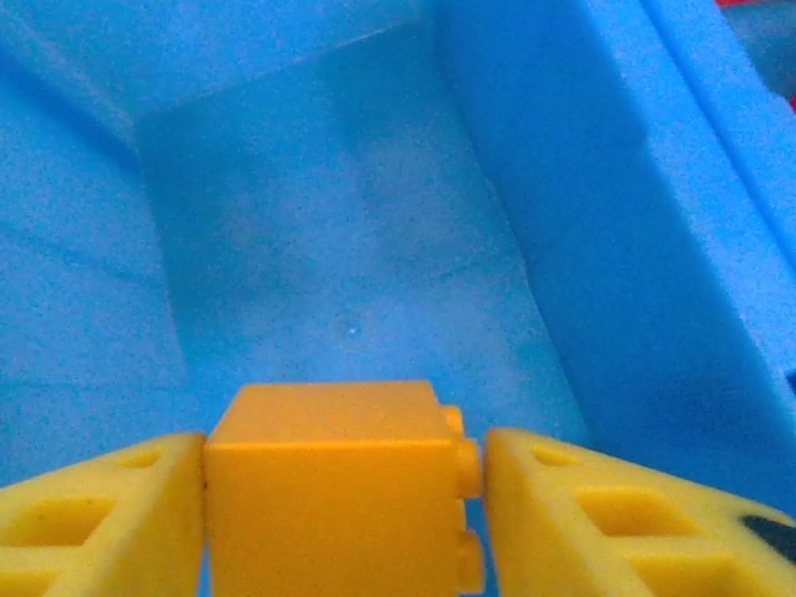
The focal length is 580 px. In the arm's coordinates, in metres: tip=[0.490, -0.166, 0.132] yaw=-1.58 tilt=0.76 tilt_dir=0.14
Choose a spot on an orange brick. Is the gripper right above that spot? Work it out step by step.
Orange brick: at (335, 495)
Going straight down, the gripper lands at: (343, 462)
Error right in the picture ≈ 0.000 m
Error up in the picture ≈ -0.004 m
Picture right, in the arm's axes = (cos(yaw), sin(yaw)) = (cos(-1.58), sin(-1.58)) = (-0.009, -1.000)
Picture up, in the arm's axes = (-sin(yaw), cos(yaw)) = (1.000, -0.009)
Move = error right * picture right + error up * picture up = 0.000 * (-0.009, -1.000) + (-0.004) * (1.000, -0.009) = (-0.004, 0.000) m
New position = tip + move = (0.490, -0.166) + (-0.004, 0.000) = (0.486, -0.166) m
Length of the move = sqrt((-0.004)^2 + 0.000^2) = 0.004 m
Lined up (within 0.02 m)? 0.004 < 0.02, so yes
